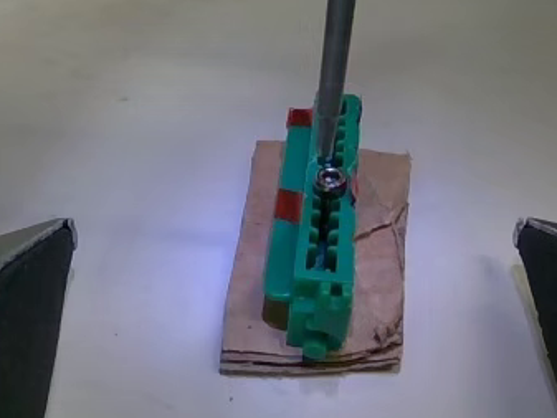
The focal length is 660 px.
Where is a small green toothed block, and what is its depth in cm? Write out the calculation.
Position in the image: (309, 243)
Edges: (305, 357), (315, 138)
Span in pixels = sqrt((315 - 305)^2 + (357 - 138)^2) = 219 px
True span ≈ 3.4 cm
Distance = focal length * true span / span in pixels = 660 * 3.4 / 219 = 10.2 cm
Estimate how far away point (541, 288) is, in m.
0.095
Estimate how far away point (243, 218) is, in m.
0.111
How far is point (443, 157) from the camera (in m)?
0.125
